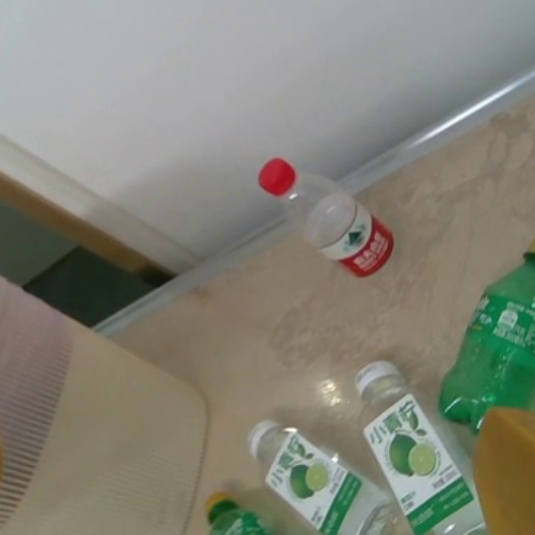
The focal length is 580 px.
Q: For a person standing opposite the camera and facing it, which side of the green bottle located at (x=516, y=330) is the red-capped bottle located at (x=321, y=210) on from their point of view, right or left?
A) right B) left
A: A)
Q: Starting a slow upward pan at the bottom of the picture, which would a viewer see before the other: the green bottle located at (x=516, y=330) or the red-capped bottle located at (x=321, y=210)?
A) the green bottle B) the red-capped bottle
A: A)
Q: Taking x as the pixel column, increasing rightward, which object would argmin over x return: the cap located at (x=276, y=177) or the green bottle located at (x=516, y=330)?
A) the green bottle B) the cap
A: B)
